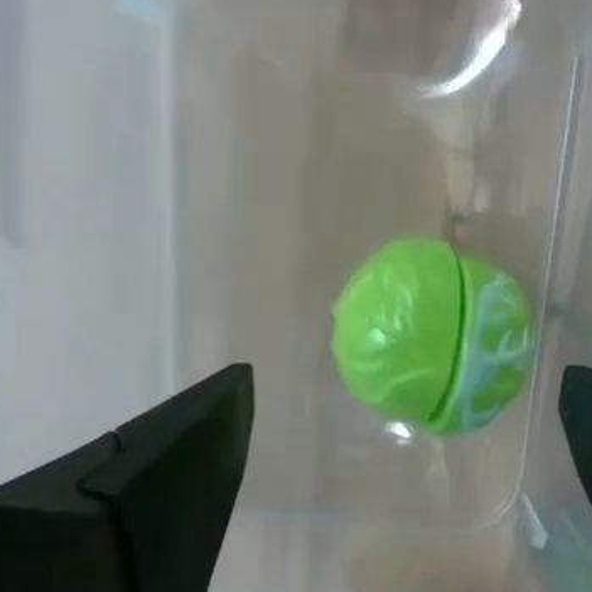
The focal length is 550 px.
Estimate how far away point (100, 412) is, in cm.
18.8
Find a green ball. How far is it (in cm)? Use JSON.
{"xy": [429, 334], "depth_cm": 12.8}
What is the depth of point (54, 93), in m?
0.17
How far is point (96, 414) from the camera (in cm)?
18.8
